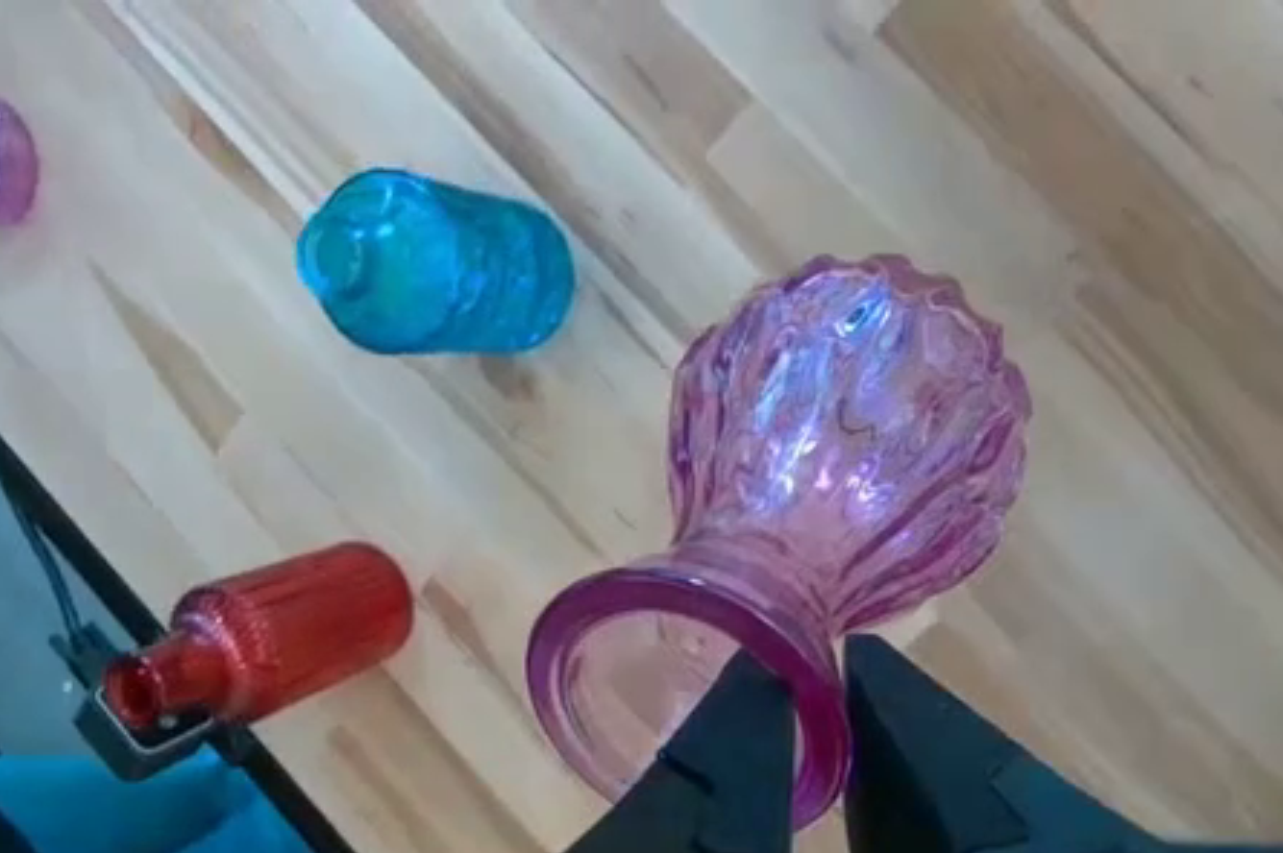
With scissors working up from the picture's bottom, which of the turquoise bottle at (433, 260) or the red vase at (298, 621) do they reach first?
the red vase
If you stood in front of the camera looking at it, would the red vase at (298, 621) be on your left?
no
